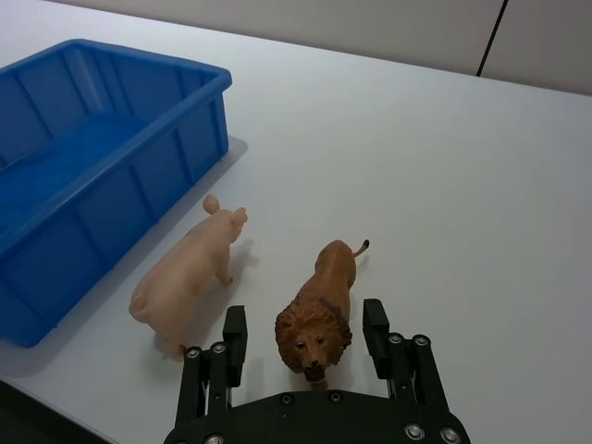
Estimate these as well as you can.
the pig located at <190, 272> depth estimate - 19.4 centimetres.
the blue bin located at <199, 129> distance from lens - 28.6 centimetres.
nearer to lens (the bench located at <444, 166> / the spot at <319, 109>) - The bench located at <444, 166>.
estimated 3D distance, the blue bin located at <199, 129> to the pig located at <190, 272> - 13.6 centimetres.
